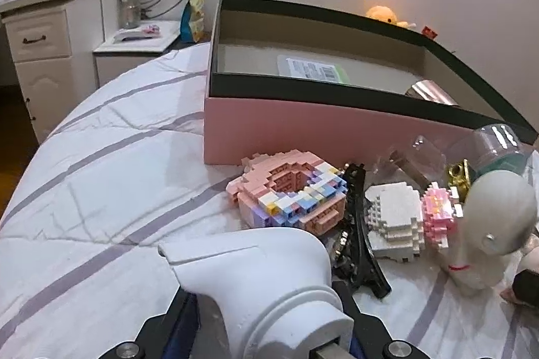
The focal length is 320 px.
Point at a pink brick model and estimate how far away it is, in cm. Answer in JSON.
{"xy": [311, 200], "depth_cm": 14.0}
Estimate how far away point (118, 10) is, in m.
1.059
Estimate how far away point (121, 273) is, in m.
0.128
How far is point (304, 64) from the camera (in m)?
0.226
